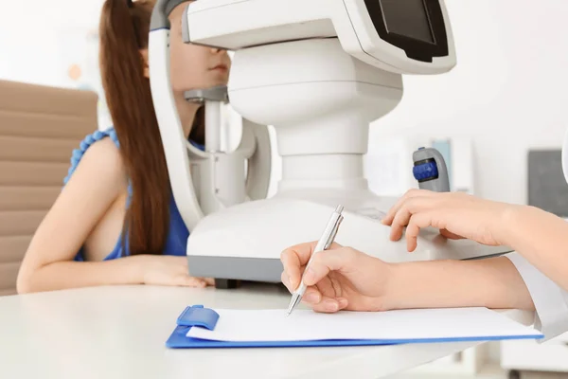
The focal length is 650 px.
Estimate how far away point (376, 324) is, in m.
0.498
